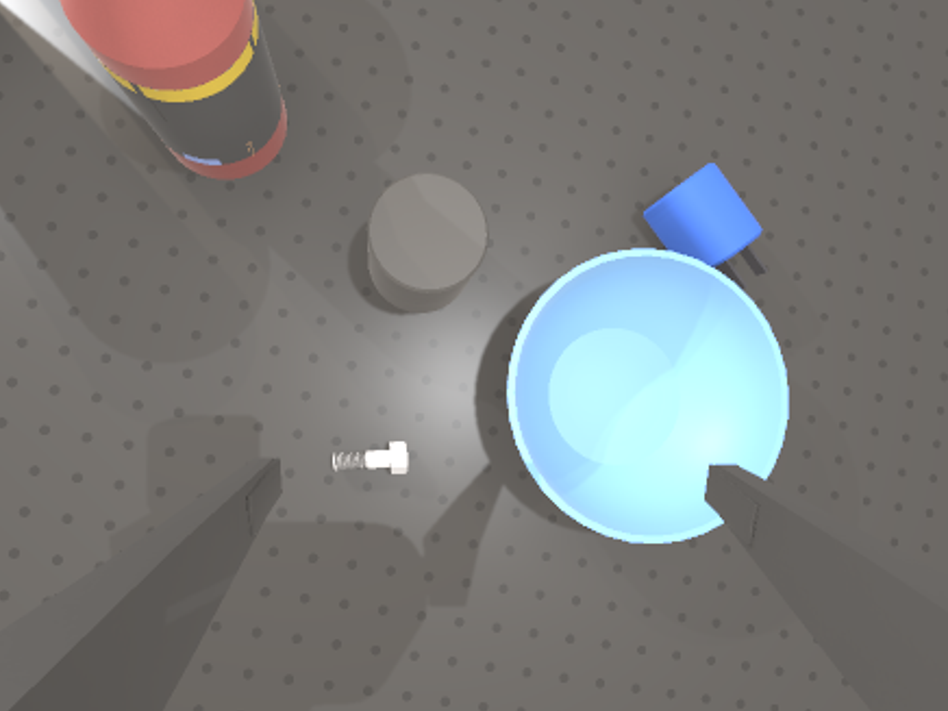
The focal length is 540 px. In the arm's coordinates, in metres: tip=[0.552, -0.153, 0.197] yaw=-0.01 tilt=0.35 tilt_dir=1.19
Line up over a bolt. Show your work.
Bolt: at (377, 459)
Where the gripper would land: (433, 444)
Gap right in the image: about -0.026 m
Gap up in the image: about -0.006 m
Image right, in the arm's axes = (cos(yaw), sin(yaw)) = (cos(-0.01), sin(-0.01)) = (1.000, -0.010)
Image up, in the arm's axes = (-sin(yaw), cos(yaw)) = (0.010, 1.000)
Move = gap right * image right + gap up * image up = -0.026 * (1.000, -0.010) + (-0.006) * (0.010, 1.000) = (-0.026, -0.006) m
Target = tip + move = (0.552, -0.153) + (-0.026, -0.006) = (0.526, -0.159) m
Length of the move = sqrt((-0.026)^2 + (-0.006)^2) = 0.027 m
Already lined up (within 0.02 m)? 0.027 >= 0.02, so no
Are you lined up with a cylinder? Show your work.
Cylinder: at (425, 242)
Where the gripper would land: (433, 444)
Gap right in the image: about -0.010 m
Gap up in the image: about 0.081 m
Image right, in the arm's axes = (cos(yaw), sin(yaw)) = (cos(-0.01), sin(-0.01)) = (1.000, -0.010)
Image up, in the arm's axes = (-sin(yaw), cos(yaw)) = (0.010, 1.000)
Move = gap right * image right + gap up * image up = -0.010 * (1.000, -0.010) + 0.081 * (0.010, 1.000) = (-0.009, 0.081) m
Target = tip + move = (0.552, -0.153) + (-0.009, 0.081) = (0.543, -0.072) m
Length of the move = sqrt((-0.009)^2 + 0.081^2) = 0.081 m
Lined up (within 0.02 m)? 0.081 >= 0.02, so no
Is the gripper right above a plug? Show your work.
Plug: at (707, 222)
Where the gripper would land: (433, 444)
Gap right in the image: about 0.116 m
Gap up in the image: about 0.099 m
Image right, in the arm's axes = (cos(yaw), sin(yaw)) = (cos(-0.01), sin(-0.01)) = (1.000, -0.010)
Image up, in the arm's axes = (-sin(yaw), cos(yaw)) = (0.010, 1.000)
Move = gap right * image right + gap up * image up = 0.116 * (1.000, -0.010) + 0.099 * (0.010, 1.000) = (0.117, 0.098) m
Target = tip + move = (0.552, -0.153) + (0.117, 0.098) = (0.669, -0.055) m
Length of the move = sqrt(0.117^2 + 0.098^2) = 0.153 m
Lined up (within 0.02 m)? 0.153 >= 0.02, so no
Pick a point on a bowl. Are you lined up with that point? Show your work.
Bowl: at (644, 392)
Where the gripper would land: (433, 444)
Gap right in the image: about 0.101 m
Gap up in the image: about 0.026 m
Image right, in the arm's axes = (cos(yaw), sin(yaw)) = (cos(-0.01), sin(-0.01)) = (1.000, -0.010)
Image up, in the arm's axes = (-sin(yaw), cos(yaw)) = (0.010, 1.000)
Move = gap right * image right + gap up * image up = 0.101 * (1.000, -0.010) + 0.026 * (0.010, 1.000) = (0.101, 0.025) m
Target = tip + move = (0.552, -0.153) + (0.101, 0.025) = (0.653, -0.128) m
Length of the move = sqrt(0.101^2 + 0.025^2) = 0.104 m
Lined up (within 0.02 m)? 0.104 >= 0.02, so no
